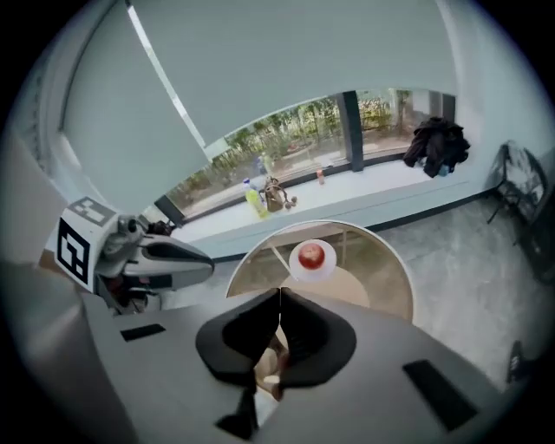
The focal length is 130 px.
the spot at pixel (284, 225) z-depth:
84.0 centimeters
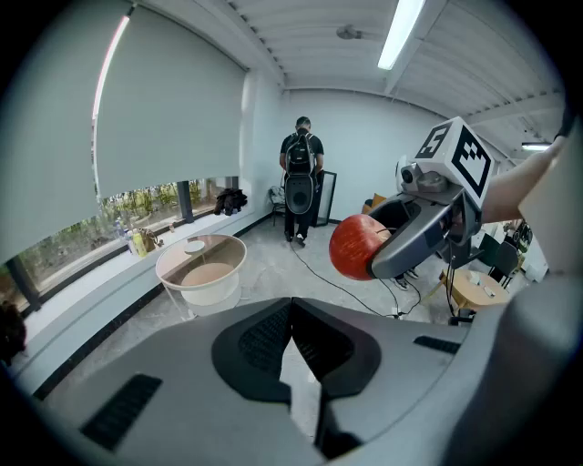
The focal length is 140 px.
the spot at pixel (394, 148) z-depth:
217.8 centimeters
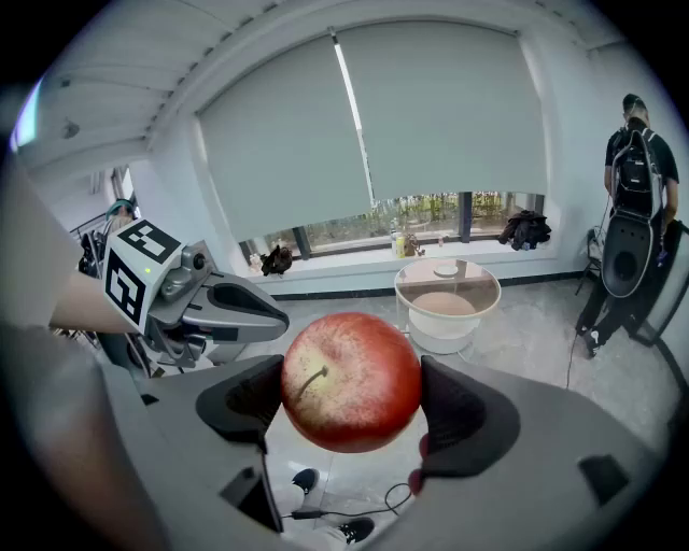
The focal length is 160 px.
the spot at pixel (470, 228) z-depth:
147.2 centimeters
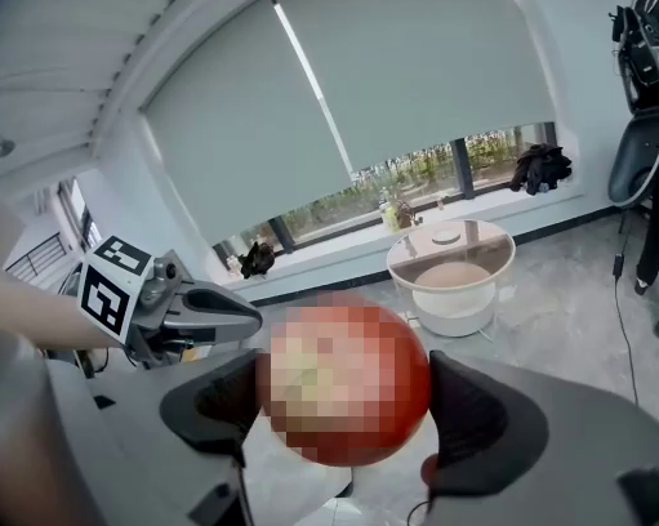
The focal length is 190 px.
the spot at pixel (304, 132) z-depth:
133.1 centimeters
